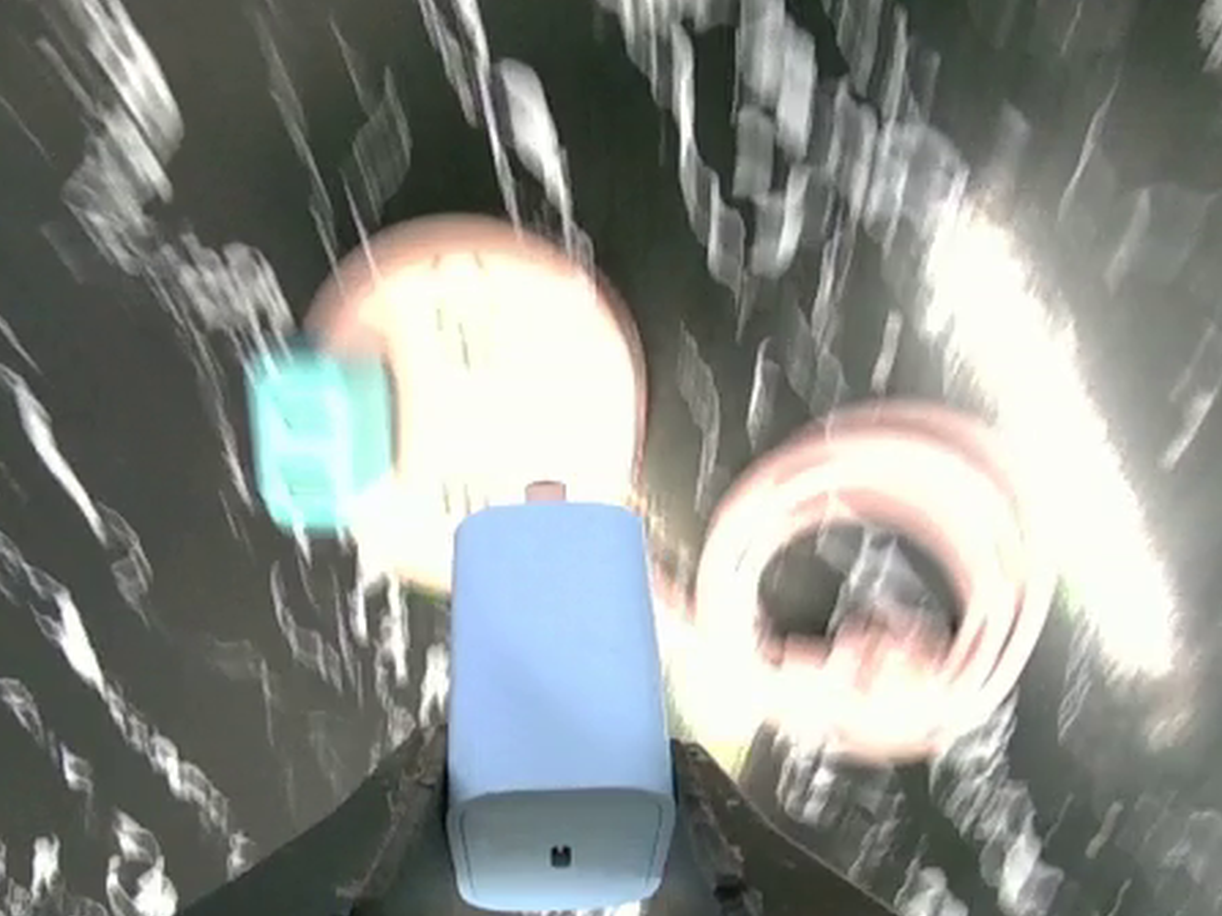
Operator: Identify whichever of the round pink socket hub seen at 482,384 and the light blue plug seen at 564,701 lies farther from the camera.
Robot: The round pink socket hub
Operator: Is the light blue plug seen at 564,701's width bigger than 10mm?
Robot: Yes
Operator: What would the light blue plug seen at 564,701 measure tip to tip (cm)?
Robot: 5.4cm
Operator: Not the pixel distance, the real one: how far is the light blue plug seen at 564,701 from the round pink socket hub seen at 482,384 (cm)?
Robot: 19.7cm
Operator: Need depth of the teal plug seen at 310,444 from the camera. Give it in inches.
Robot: 10.7in
